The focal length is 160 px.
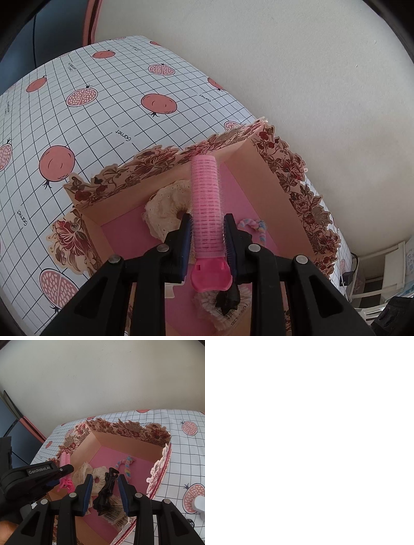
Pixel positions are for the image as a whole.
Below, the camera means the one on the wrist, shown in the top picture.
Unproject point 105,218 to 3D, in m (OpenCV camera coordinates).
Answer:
(-0.109, 0.044, 0.144)

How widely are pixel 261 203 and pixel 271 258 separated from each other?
0.175 metres

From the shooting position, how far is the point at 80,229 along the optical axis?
0.077 metres

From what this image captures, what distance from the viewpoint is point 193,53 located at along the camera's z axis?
38.2 cm

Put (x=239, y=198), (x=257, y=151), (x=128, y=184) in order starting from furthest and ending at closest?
(x=239, y=198) > (x=257, y=151) > (x=128, y=184)

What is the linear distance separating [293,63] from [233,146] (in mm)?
294

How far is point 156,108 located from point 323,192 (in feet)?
1.730

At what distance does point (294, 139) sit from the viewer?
0.391 meters

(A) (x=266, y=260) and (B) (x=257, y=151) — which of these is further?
(B) (x=257, y=151)

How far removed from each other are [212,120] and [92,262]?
296 mm

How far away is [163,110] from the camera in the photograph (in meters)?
0.262

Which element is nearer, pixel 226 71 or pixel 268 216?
pixel 268 216

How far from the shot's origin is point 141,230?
0.173 m

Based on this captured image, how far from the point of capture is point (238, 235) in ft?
0.292

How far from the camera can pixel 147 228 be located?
0.581 feet

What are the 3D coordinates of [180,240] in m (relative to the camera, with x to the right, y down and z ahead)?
(-0.014, 0.036, 0.085)

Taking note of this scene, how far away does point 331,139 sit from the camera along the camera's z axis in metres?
0.319
